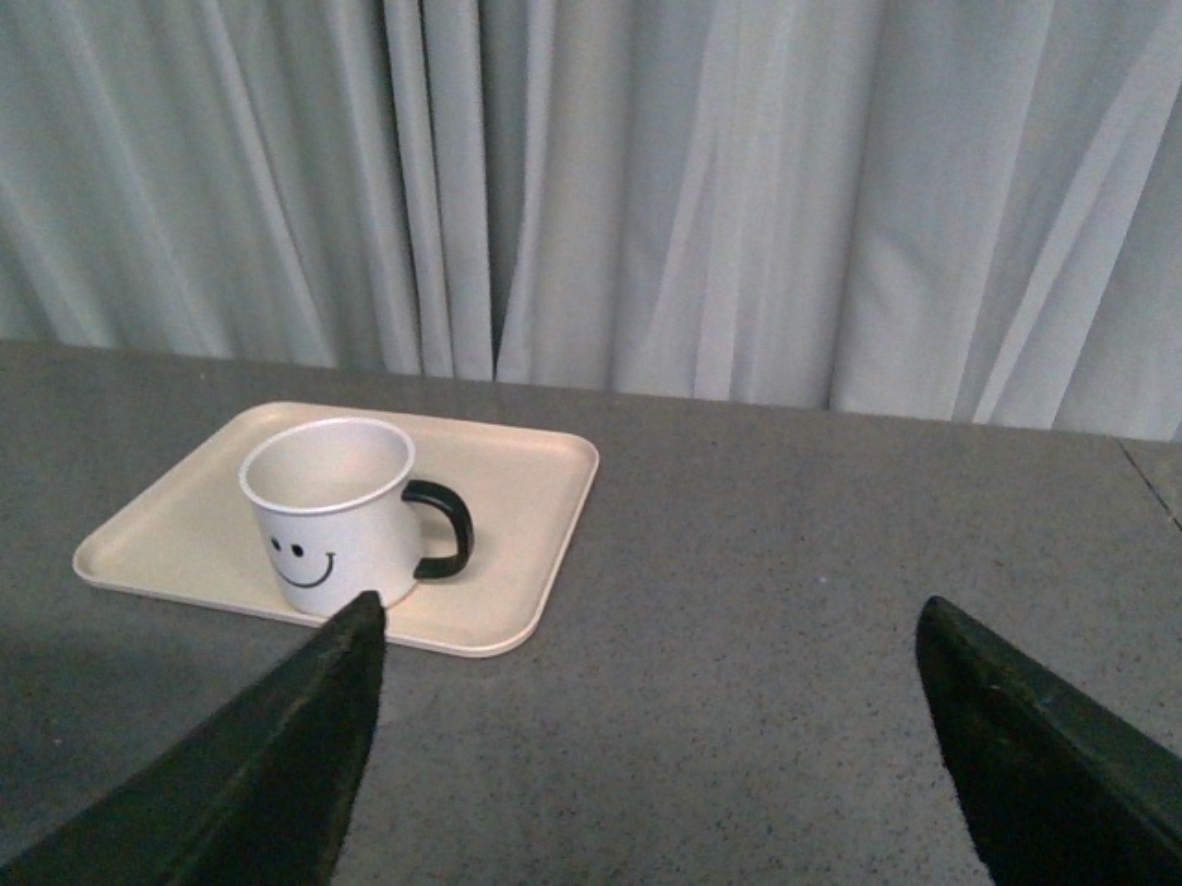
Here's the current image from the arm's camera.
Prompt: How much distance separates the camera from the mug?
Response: 45.2 cm

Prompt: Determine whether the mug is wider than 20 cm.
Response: No

